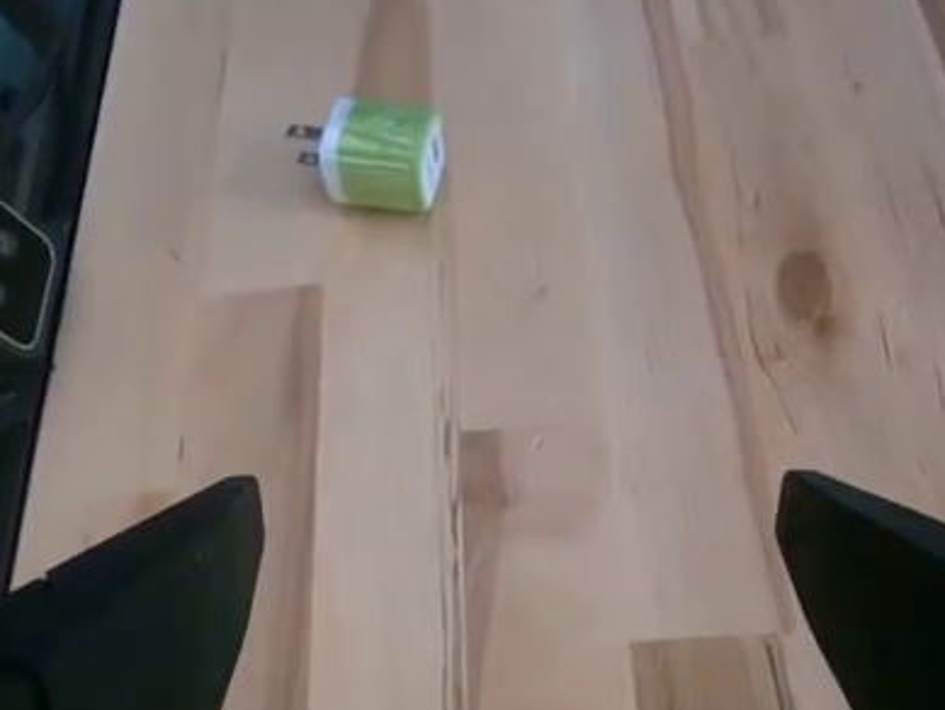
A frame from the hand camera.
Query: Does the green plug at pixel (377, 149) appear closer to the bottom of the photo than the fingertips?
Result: no
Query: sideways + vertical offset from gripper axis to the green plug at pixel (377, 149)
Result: left: 38 millimeters and up: 32 millimeters
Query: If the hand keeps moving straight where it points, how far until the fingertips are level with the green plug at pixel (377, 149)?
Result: 165 millimeters
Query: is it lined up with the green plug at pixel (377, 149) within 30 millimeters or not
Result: no
